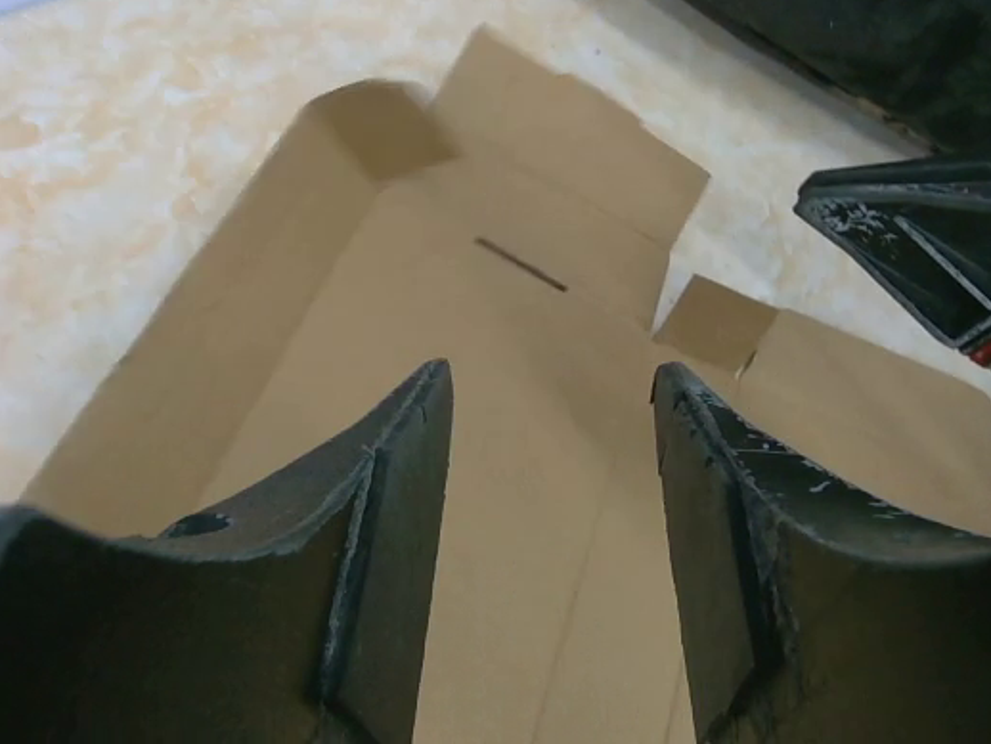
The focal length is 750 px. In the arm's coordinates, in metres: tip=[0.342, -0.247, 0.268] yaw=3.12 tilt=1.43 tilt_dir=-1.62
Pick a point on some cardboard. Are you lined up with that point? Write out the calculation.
Cardboard: at (490, 228)
Going straight down, the gripper lands at: (467, 594)
Offset right in the image ≈ -0.001 m
Offset up in the image ≈ 0.204 m
Image right, in the arm's axes = (cos(yaw), sin(yaw)) = (cos(3.12), sin(3.12)) = (-1.000, 0.022)
Image up, in the arm's axes = (-sin(yaw), cos(yaw)) = (-0.022, -1.000)
Move = offset right * image right + offset up * image up = -0.001 * (-1.000, 0.022) + 0.204 * (-0.022, -1.000) = (-0.003, -0.204) m
Target = tip + move = (0.342, -0.247) + (-0.003, -0.204) = (0.339, -0.451) m
Length of the move = sqrt((-0.003)^2 + (-0.204)^2) = 0.204 m
Lined up (within 0.02 m)? 0.204 >= 0.02, so no
